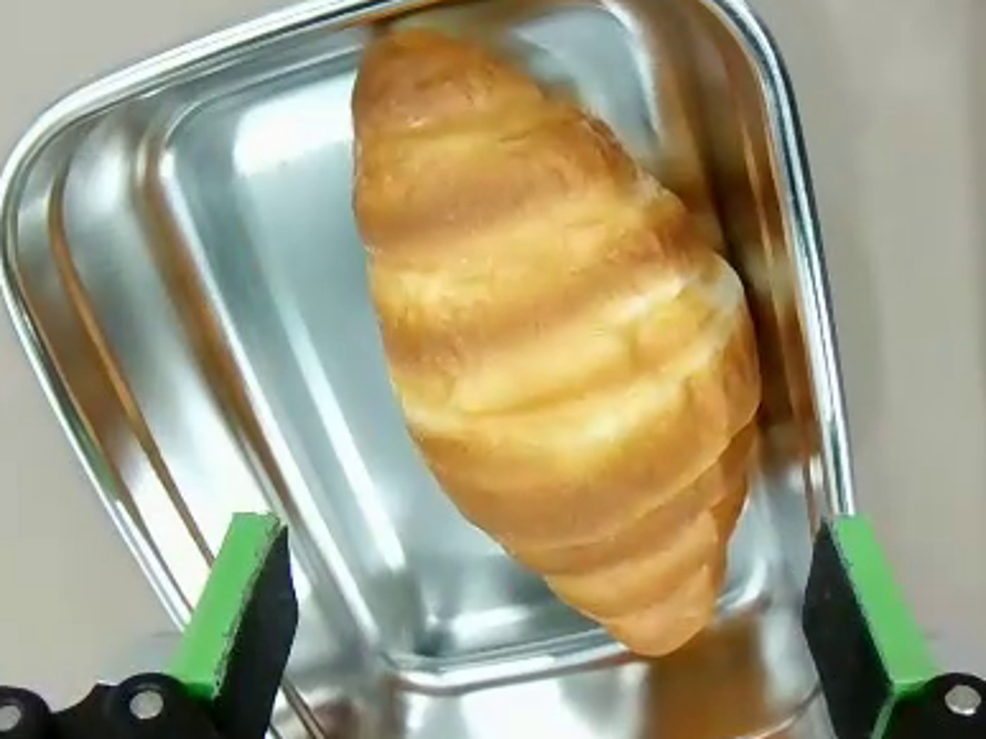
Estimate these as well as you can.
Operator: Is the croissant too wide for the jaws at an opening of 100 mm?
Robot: Nope.
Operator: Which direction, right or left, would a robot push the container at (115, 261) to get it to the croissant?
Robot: right
